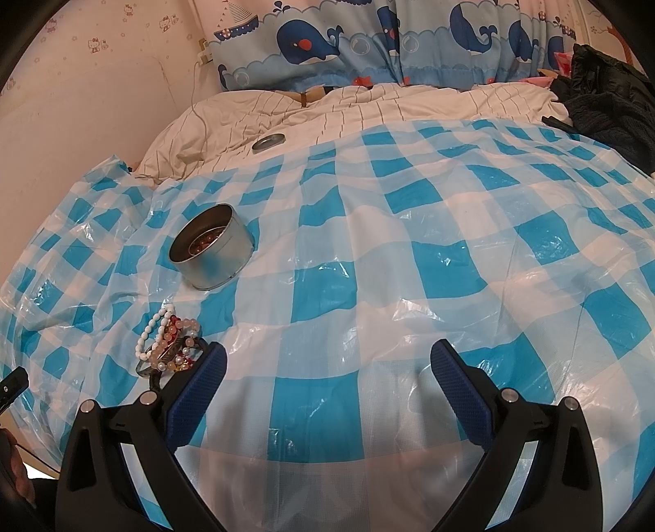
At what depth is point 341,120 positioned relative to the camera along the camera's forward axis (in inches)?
24.90

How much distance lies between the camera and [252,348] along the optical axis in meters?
0.183

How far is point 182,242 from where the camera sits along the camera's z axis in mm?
288

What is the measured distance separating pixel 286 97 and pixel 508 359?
1.101 m

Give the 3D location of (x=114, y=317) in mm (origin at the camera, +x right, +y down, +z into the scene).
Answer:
(-322, 65, 272)

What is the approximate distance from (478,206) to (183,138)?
899mm

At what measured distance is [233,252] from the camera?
0.259 m

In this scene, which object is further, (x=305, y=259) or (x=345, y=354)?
(x=305, y=259)

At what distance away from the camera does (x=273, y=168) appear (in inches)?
18.54

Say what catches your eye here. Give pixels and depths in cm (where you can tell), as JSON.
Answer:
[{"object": "bed", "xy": [368, 106], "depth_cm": 61.5}, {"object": "whale-print curtain", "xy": [368, 41]}]

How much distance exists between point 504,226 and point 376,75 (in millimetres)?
935

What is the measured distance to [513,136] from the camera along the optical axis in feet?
1.167

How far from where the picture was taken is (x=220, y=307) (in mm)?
229

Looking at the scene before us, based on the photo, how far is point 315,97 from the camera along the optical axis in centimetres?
82.7

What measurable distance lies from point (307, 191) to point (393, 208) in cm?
12.7

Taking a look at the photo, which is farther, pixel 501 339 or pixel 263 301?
pixel 263 301

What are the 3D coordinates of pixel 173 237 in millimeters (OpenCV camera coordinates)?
(-238, -56, 330)

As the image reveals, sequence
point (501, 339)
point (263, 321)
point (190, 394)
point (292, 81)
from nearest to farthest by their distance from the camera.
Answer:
point (190, 394) → point (501, 339) → point (263, 321) → point (292, 81)
